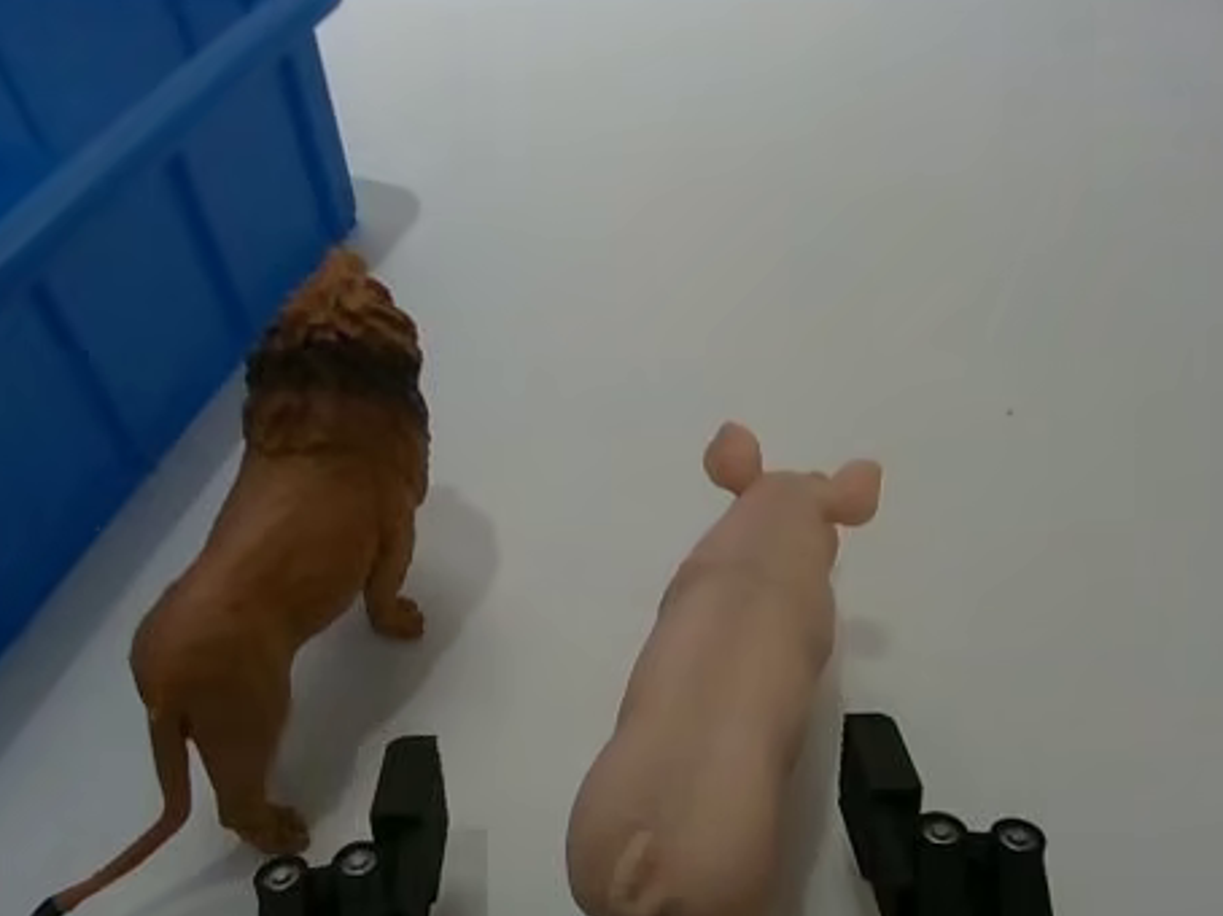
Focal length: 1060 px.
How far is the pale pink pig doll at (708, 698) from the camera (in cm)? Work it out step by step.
Physical size ≈ 2.8 cm
Edges: (632, 676), (808, 727)
Size in pixels = √((808 − 632)² + (727 − 676)²) = 183 px
Distance from the camera = focal length × physical size / size in pixels = 1060 × 2.8 / 183 = 16.2 cm
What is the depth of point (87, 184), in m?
0.206
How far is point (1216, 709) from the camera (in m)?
0.200
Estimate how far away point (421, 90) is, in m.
0.365
